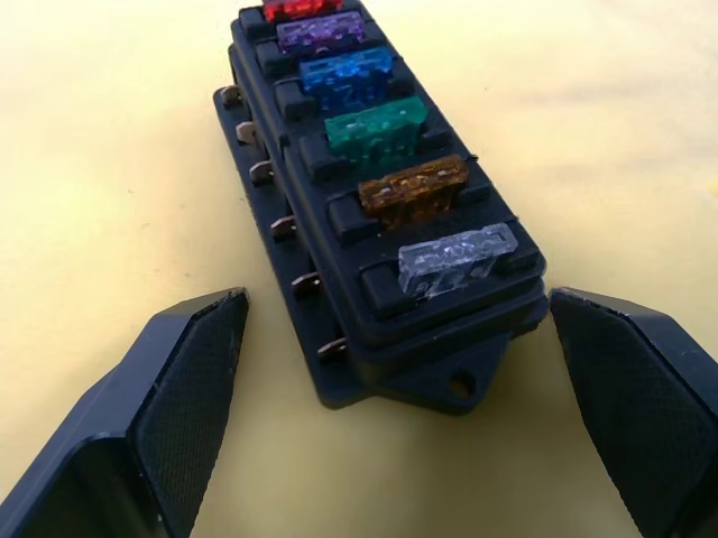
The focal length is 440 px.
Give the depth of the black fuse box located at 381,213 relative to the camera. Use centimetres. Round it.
Approx. 8 cm
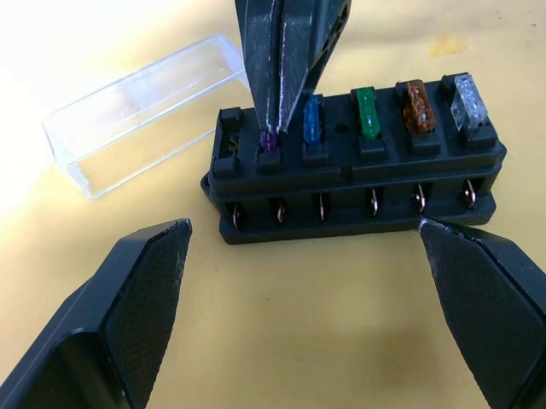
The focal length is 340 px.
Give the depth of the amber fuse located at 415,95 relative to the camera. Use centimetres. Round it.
Approx. 11 cm
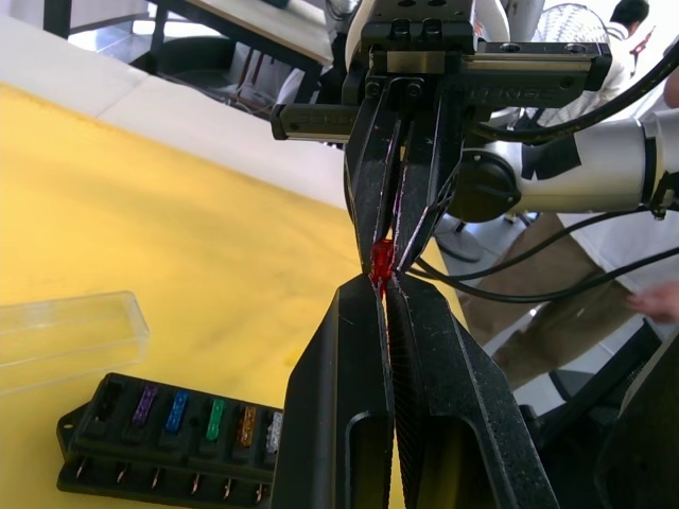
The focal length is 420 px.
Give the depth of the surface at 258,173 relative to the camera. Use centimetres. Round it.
Approx. 47 cm
